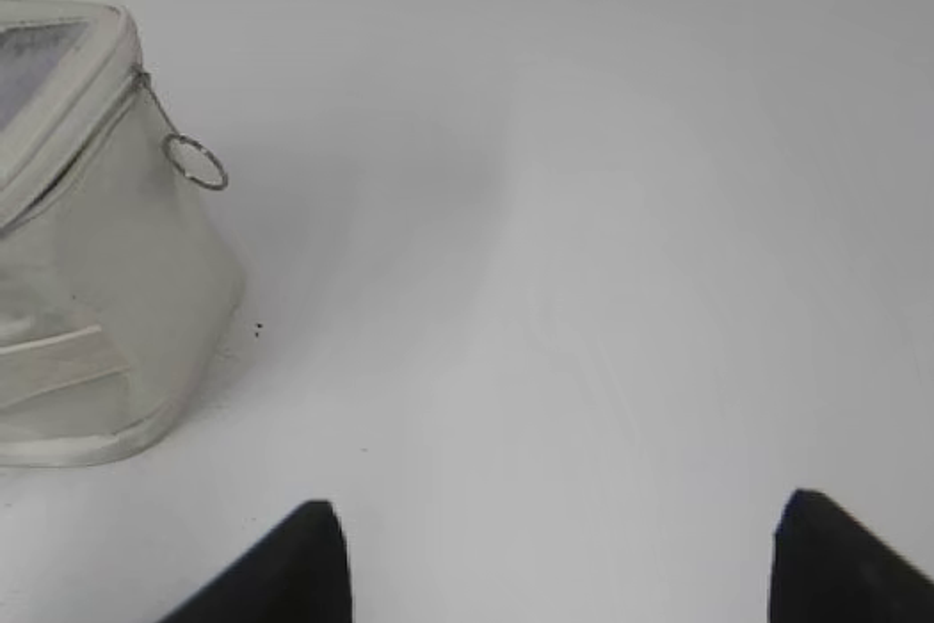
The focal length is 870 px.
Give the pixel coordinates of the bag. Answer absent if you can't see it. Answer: <98, 294>
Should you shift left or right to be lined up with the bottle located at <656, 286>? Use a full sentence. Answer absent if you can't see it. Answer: absent
